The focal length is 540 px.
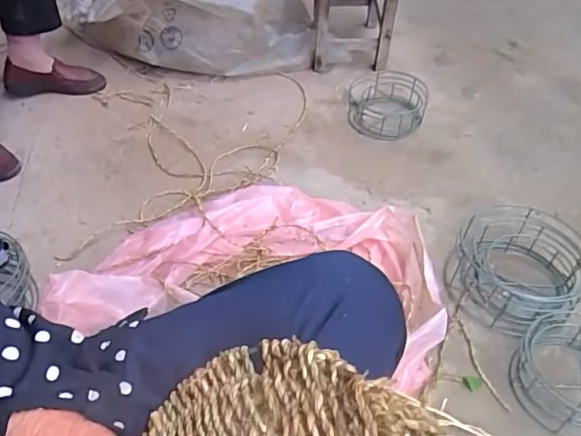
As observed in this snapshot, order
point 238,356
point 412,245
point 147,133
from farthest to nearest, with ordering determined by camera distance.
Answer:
point 147,133
point 412,245
point 238,356

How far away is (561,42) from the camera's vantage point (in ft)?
5.254

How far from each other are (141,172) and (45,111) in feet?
1.264

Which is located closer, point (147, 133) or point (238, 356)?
point (238, 356)

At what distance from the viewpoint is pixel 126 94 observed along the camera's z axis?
1.416m

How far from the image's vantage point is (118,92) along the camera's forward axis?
1418mm

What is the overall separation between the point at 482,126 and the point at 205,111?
26.83 inches

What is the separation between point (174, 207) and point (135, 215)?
0.084 m

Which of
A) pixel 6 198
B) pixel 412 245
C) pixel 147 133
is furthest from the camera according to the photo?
pixel 147 133

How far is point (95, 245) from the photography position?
1012 mm

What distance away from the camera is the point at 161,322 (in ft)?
1.358

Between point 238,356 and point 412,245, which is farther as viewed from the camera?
point 412,245

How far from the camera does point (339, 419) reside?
28.6cm

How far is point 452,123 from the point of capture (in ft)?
4.452

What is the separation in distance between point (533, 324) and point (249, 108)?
2.738 feet

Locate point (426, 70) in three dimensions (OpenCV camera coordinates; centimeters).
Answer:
(36.6, -40.3, 152.6)

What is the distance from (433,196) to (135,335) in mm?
878

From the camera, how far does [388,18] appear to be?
139.5 centimetres

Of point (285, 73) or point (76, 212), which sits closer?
point (76, 212)

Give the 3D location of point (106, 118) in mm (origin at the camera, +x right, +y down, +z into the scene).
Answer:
(-478, -257, 1360)

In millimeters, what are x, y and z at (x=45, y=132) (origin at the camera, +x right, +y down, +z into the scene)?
(-606, -211, 1284)

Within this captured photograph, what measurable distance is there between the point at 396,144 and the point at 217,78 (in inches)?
20.64

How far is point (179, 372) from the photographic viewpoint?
0.376 metres
